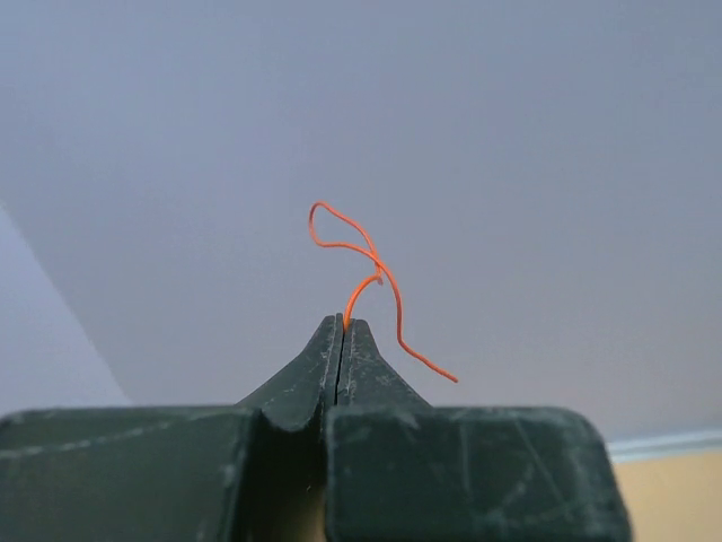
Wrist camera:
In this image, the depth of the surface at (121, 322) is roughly 56.9 cm.
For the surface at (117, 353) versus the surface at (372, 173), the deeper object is the surface at (117, 353).
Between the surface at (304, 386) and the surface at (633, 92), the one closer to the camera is the surface at (304, 386).
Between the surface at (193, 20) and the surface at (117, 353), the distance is 43.1 cm.
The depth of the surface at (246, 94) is 43.0 cm.
